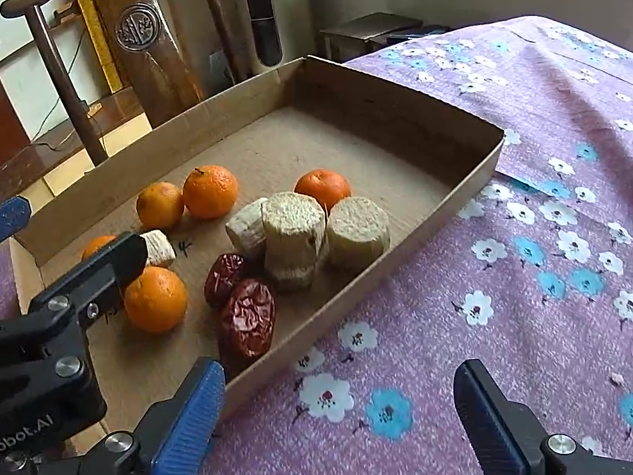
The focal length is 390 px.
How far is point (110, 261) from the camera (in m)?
0.123
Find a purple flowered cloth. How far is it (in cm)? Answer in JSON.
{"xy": [618, 278], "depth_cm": 19.7}
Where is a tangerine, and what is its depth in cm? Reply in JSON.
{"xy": [156, 298], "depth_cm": 18.3}
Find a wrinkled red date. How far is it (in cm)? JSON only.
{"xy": [227, 269], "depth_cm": 20.2}
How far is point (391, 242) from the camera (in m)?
0.231
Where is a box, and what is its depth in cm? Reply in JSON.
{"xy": [408, 151], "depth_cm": 28.4}
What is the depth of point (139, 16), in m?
0.596
